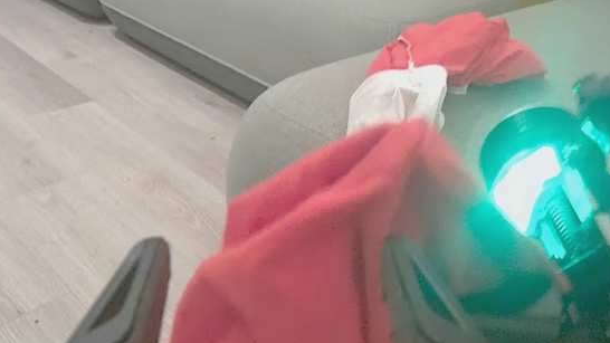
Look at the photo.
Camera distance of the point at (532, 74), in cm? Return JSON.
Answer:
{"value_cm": 71.7}
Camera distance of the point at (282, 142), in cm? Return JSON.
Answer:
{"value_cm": 69.6}
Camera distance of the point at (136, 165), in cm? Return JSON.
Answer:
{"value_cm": 119.5}
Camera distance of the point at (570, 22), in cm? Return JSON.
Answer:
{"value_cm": 103.9}
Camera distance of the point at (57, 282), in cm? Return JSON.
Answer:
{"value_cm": 87.5}
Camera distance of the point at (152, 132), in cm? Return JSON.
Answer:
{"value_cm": 132.4}
